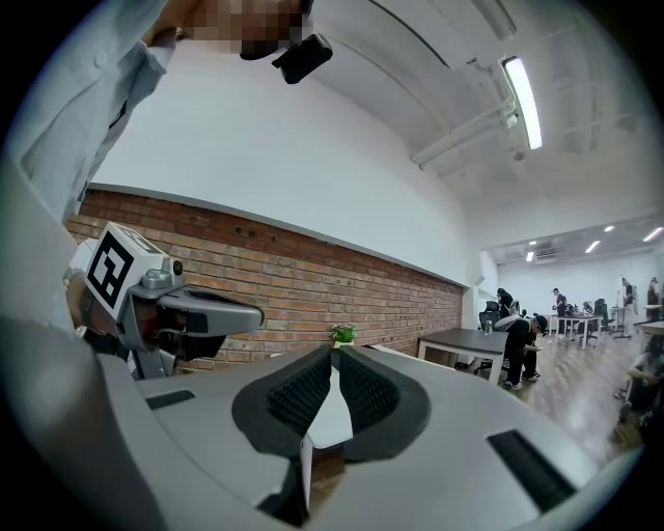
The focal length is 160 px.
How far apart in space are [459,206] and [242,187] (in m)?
3.472

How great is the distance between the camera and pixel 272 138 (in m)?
0.742

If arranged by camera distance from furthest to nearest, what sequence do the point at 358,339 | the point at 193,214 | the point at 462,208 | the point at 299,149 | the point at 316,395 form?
the point at 462,208, the point at 358,339, the point at 299,149, the point at 193,214, the point at 316,395

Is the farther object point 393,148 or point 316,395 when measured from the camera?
point 393,148

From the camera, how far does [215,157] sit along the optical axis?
22.49 inches

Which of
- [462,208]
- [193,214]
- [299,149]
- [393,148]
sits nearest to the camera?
[193,214]

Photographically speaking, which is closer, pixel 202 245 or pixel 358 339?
pixel 202 245

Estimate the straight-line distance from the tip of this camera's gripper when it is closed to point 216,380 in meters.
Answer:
0.073

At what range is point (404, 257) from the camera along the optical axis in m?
1.201

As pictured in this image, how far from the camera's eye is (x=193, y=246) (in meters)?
0.614

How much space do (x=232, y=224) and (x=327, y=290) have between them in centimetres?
66.8

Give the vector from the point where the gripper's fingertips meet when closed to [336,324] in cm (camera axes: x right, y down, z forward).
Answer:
(2.1, 32.3, 86.9)

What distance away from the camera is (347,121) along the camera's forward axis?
43.75 inches

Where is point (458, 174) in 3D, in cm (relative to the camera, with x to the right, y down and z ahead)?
(203.0, -150.9, 194.7)

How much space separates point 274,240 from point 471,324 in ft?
10.500

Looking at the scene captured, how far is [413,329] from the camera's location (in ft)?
4.615

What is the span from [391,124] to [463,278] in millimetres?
2435

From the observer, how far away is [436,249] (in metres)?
1.559

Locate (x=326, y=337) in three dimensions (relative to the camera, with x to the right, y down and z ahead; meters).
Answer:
(-0.052, 0.447, 0.925)

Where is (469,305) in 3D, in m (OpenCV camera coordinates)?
(2.360, 0.685, 2.187)

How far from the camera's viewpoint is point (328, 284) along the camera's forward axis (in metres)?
0.981

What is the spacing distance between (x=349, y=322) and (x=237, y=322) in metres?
0.971

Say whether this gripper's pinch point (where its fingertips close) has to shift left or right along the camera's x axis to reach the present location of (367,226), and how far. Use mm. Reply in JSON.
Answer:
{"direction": "right", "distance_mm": 233}

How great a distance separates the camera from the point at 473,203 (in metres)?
2.305

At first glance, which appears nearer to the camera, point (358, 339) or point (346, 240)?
point (346, 240)

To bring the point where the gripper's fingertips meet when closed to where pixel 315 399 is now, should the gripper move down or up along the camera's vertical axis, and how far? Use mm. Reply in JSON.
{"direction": "down", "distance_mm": 33}

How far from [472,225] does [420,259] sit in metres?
2.166
